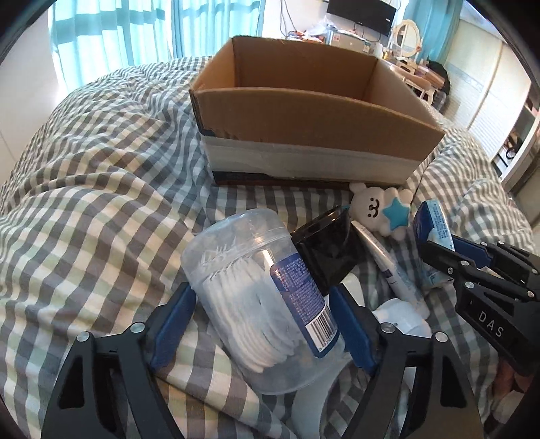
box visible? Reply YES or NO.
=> YES
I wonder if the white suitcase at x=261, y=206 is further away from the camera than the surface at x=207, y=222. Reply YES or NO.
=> I can't see the white suitcase here.
